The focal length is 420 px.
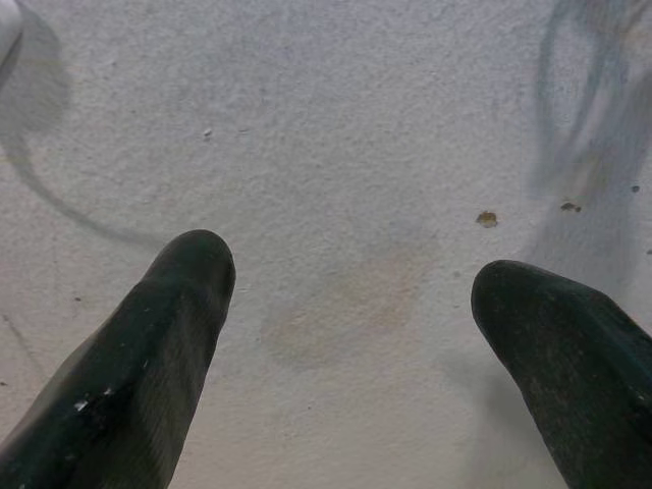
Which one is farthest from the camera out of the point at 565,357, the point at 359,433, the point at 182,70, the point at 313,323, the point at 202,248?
the point at 359,433

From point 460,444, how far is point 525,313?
16.8cm

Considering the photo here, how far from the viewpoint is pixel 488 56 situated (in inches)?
5.34

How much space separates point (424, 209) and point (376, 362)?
74 millimetres

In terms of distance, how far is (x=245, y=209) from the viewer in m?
0.147

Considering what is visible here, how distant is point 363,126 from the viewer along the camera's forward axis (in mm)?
140

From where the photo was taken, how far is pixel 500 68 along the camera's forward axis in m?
0.138

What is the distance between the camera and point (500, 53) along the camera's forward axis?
136 millimetres

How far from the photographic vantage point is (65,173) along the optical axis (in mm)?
135

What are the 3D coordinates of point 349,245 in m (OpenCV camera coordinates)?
(0.009, 0.001, 0.159)

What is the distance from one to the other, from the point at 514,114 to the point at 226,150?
101 mm

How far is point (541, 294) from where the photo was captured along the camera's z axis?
7.7cm

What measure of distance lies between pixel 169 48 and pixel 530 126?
0.406 ft

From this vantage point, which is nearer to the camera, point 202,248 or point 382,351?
point 202,248

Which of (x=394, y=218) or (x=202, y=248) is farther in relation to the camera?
(x=394, y=218)

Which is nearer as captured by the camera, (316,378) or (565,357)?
(565,357)

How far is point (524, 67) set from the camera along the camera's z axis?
13.8 centimetres

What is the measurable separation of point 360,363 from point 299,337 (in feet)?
0.105

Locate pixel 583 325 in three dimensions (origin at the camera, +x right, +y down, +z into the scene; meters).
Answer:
(0.042, 0.014, 0.067)

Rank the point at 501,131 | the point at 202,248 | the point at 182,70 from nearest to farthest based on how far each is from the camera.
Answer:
the point at 202,248, the point at 182,70, the point at 501,131

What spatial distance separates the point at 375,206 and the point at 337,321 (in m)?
0.053

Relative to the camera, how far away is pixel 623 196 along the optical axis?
0.163 metres

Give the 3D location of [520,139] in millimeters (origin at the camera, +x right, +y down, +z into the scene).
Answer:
(70, -37, 149)
